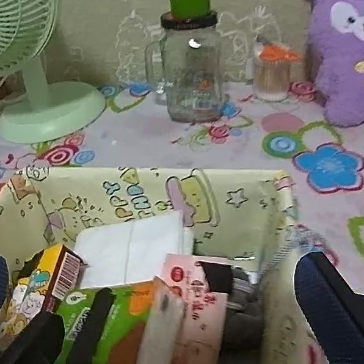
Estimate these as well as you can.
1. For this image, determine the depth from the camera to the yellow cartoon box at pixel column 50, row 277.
around 208 mm
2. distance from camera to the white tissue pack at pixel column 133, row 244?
around 242 mm
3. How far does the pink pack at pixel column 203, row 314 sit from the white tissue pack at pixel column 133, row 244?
around 69 mm
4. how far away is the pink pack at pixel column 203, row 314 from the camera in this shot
around 200 mm
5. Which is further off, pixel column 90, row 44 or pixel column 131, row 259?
pixel column 90, row 44
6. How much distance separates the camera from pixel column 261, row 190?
around 244 mm
